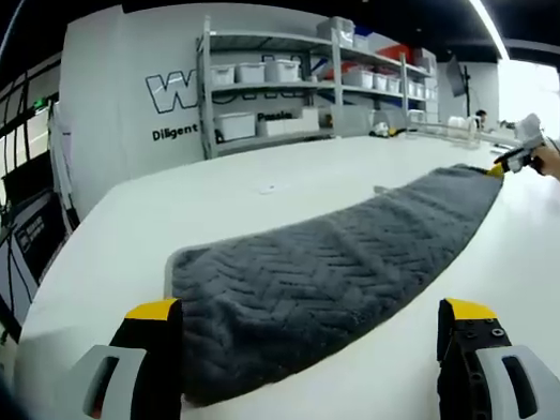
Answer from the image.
Operator: distance from the grey towel at pixel <326, 264> to pixel <254, 148>? A rough figure will do. Spell it out.
Robot: two hundred sixty-six centimetres
Operator: What's farther from the viewpoint: the grey towel at pixel <326, 264> or pixel <164, 46>?
Robot: pixel <164, 46>
Operator: Depth estimate for pixel <402, 365>, please. A rough figure will do. Spell it out.
Robot: ten centimetres
Operator: Does pixel <254, 148> appear closer to the camera than pixel <346, 229> in this picture? Yes or no?
Robot: no
Operator: What is the range offset of pixel <118, 264> behind pixel <399, 284>? A rough figure will do. Spell it out.
Robot: nine centimetres
Operator: How far does pixel <439, 204> lie from the point of view of this shot? A rough figure will do. Spell it out.
Robot: twenty-nine centimetres
